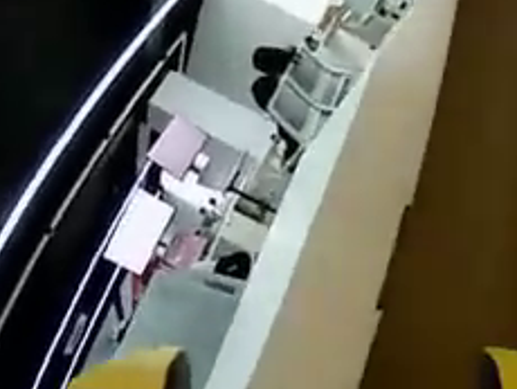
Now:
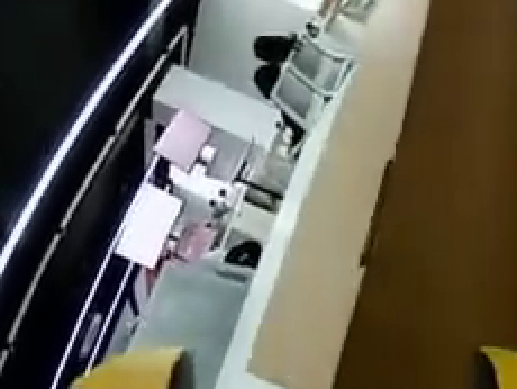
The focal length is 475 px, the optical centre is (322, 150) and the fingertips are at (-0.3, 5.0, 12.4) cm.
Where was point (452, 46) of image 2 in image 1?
[470, 81]
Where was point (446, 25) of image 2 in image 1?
[465, 62]
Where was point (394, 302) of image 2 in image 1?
[403, 330]
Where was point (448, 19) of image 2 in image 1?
[467, 56]
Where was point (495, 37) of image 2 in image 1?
[509, 78]
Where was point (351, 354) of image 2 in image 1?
[366, 384]
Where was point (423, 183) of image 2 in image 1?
[438, 204]
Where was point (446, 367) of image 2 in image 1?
out of view
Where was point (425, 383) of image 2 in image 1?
out of view
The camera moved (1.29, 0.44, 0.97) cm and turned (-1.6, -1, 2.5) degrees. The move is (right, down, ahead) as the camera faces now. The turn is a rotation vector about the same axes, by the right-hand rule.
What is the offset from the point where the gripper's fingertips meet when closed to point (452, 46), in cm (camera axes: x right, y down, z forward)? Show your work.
Match in image 1: (470, 81)
Lens distortion: small
Without the rotation = (470, 81) rotated by (1.6, 1, -2.5) degrees = (476, 60)
Shift in x = 476 − 452 = 24 px
Pixels from centre = 476 − 322 = 154 px
Depth = (focal length × move right − pixels from centre × move ahead) / shift = (475 × 1.29 − 154 × 0.97) / 24 = (612.75 − 149.38) / 24 = 463.37 / 24 = 19.3 cm
Right of the camera ≈ 5.5 cm
Down from the camera ≈ -4.4 cm
From the fingertips = (right, down, depth) − fingertips = (5.5, -4.4, 19.3) − (-0.3, 5.0, 12.4) = (5.8, -9.4, 6.9) cm
Is that point where the fingertips would close? no
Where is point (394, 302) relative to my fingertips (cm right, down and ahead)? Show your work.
Match in image 1: (403, 330)
Lens distortion: too large to triangulate
Depth by eye ≈ 14.2 cm
Right of the camera ≈ 2.2 cm
Down from the camera ≈ 4.8 cm
From the fingertips = (right, down, depth) − fingertips = (2.2, 4.8, 14.2) − (-0.3, 5.0, 12.4) = (2.5, -0.2, 1.8) cm
Is that point where the fingertips would close? no
